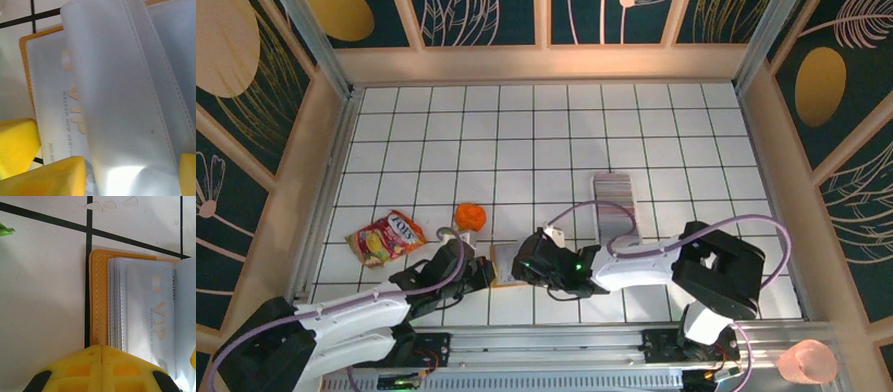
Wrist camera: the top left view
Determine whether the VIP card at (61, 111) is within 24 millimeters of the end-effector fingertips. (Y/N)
N.
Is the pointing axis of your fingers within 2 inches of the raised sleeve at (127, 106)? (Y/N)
Y.
